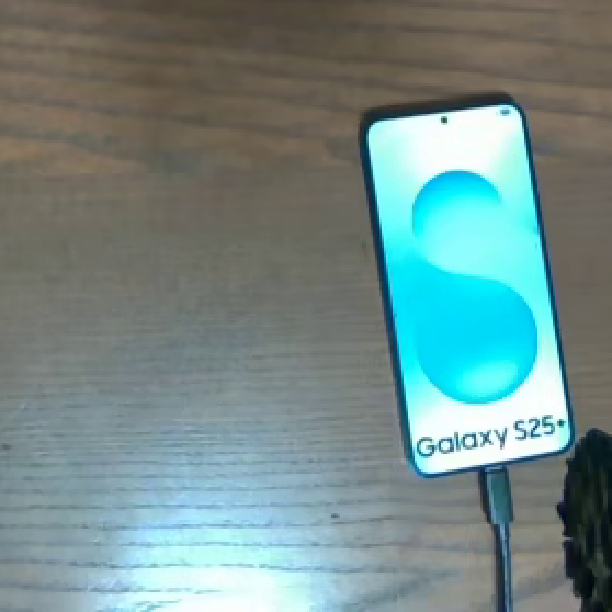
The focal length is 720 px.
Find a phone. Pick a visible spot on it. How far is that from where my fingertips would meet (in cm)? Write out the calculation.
Where the fingertips would meet: at (250, 470), depth ≈ 9.5 cm
Phone: at (444, 150), depth ≈ 31.3 cm
Forward = object depth - fingertip depth = 31.3 - 9.5 = 21.8 cm
Right of the fingertips ≈ 8.3 cm
Down from the fingertips ≈ -6.4 cm
Total distance = sqrt(forward^2 + right^2 + down^2) = sqrt(21.8^2 + 8.3^2 + (-6.4)^2) = 24.2 cm
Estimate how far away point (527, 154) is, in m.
0.317
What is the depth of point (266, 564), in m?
0.303
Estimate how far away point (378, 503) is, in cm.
31.0
